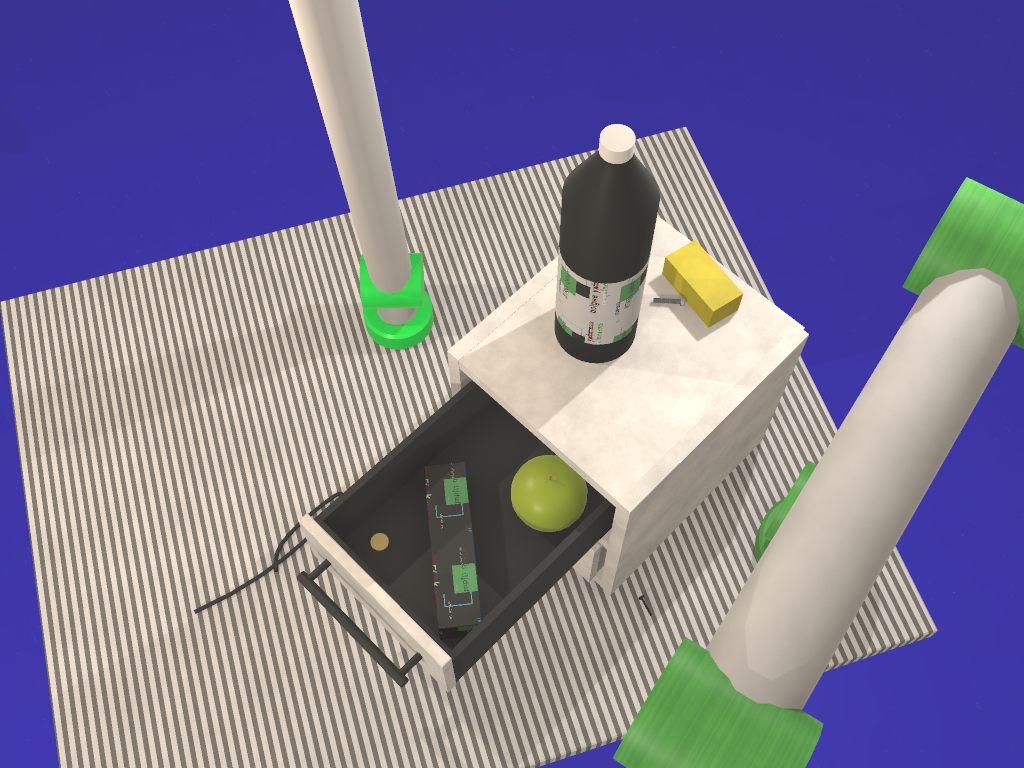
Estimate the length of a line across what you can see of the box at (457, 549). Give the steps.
Actual span ≈ 4.5 cm
Edges: (431, 552), (473, 548)
Apparent span = √((473 - 431)² + (552 - 548)²) = 42 px
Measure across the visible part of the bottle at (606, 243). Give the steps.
Actual span ≈ 8.4 cm
Edges: (559, 240), (651, 246)
Apparent span = √((651 - 559)² + (246 - 240)²) = 92 px
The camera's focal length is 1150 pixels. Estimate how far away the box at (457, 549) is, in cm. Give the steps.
Depth = focal length × actual span / apparent span = 1150 × 4.5 / 42 = 123.2 cm
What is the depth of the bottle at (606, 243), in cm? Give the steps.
Depth = focal length × actual span / apparent span = 1150 × 8.4 / 92 = 105.0 cm
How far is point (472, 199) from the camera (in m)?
1.65
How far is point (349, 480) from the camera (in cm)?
144.8
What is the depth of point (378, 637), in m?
1.35
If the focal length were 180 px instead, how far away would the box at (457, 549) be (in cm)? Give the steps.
Depth = focal length × actual span / apparent span = 180 × 4.5 / 42 = 19.3 cm
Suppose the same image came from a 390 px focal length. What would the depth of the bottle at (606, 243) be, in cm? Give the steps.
Depth = focal length × actual span / apparent span = 390 × 8.4 / 92 = 35.6 cm
